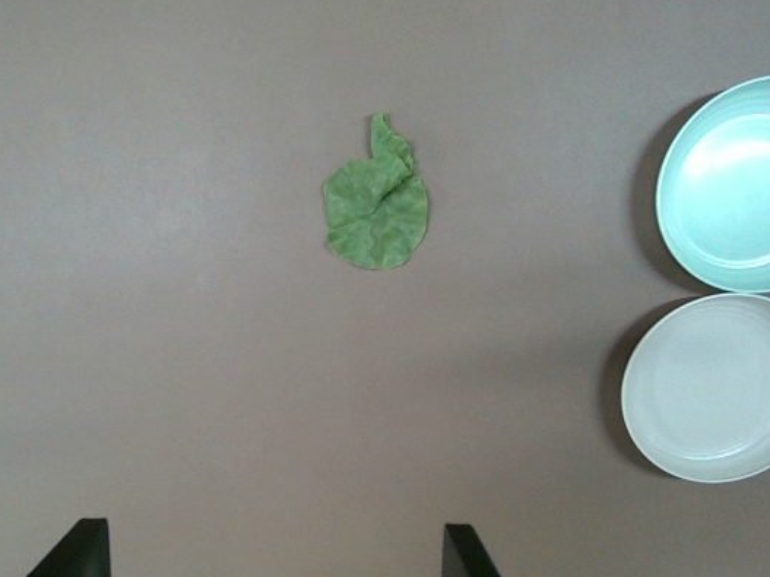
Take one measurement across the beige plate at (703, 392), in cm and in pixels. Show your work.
Physical span: about 19.1 cm
Edges: (699, 300), (699, 479)
Span in the image = 479 - 300 = 179 px
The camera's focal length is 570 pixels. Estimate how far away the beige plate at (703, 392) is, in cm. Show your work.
Depth = focal length * physical span / span in the image = 570 * 19.1 / 179 = 60.8 cm
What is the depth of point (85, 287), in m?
0.61
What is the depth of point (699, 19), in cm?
52.4
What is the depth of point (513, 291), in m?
0.58
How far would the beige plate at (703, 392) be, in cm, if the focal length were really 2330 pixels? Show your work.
Depth = focal length * physical span / span in the image = 2330 * 19.1 / 179 = 248.6 cm
